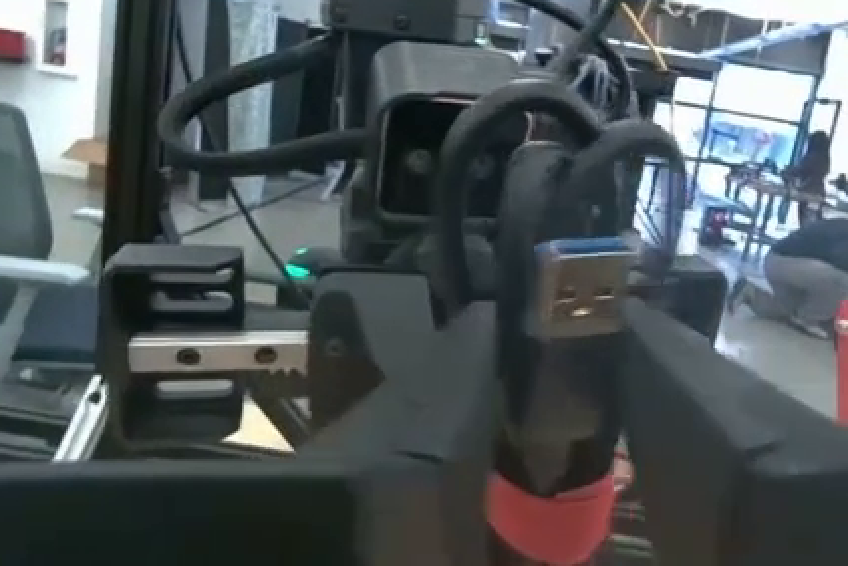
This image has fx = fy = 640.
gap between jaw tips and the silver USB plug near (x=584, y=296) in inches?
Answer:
0.4
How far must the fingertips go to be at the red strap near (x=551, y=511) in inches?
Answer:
1.5
